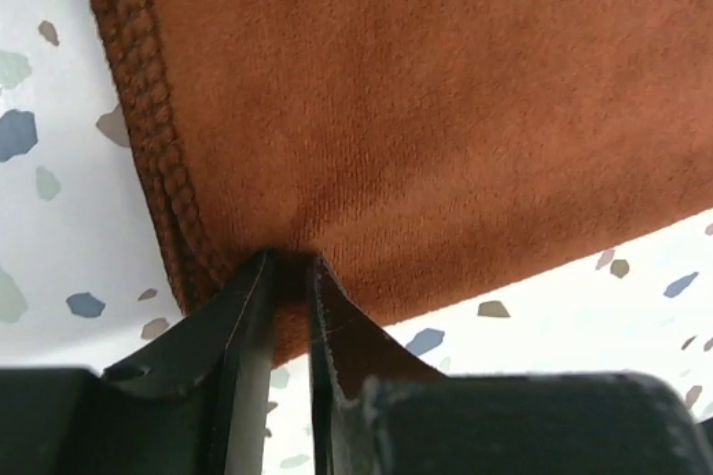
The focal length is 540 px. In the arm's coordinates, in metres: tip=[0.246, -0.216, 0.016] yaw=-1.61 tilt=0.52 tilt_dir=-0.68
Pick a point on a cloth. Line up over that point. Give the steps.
Cloth: at (444, 67)
Going straight down, the gripper lands at: (288, 264)
Error right in the image ~ 0.040 m
Error up in the image ~ 0.053 m
Image right, in the arm's axes = (cos(yaw), sin(yaw)) = (cos(-1.61), sin(-1.61)) = (-0.039, -0.999)
Image up, in the arm's axes = (-sin(yaw), cos(yaw)) = (0.999, -0.039)
Move = error right * image right + error up * image up = 0.040 * (-0.039, -0.999) + 0.053 * (0.999, -0.039) = (0.051, -0.042) m
New position = tip + move = (0.246, -0.216) + (0.051, -0.042) = (0.297, -0.258) m
Length of the move = sqrt(0.051**2 + (-0.042)**2) = 0.066 m
Lined up to begin with (within 0.02 m)? 0.066 >= 0.02, so no
